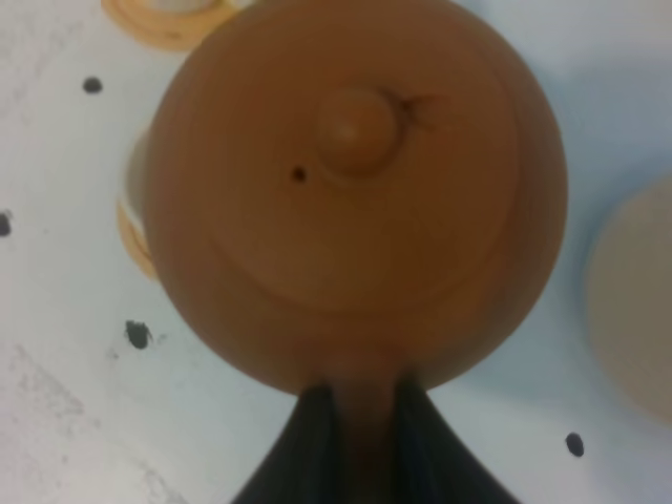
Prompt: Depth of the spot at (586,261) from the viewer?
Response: 10.5 inches

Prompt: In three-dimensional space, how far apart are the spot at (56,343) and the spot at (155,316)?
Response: 1.6 inches

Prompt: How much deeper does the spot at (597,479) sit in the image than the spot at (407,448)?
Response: 6.5 inches

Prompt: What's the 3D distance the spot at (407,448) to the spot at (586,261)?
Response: 7.7 inches

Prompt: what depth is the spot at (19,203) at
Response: 10.4 inches

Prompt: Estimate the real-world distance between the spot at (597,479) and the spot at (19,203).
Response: 10.3 inches

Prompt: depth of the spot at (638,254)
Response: 10.3 inches

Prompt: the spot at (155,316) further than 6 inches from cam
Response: yep

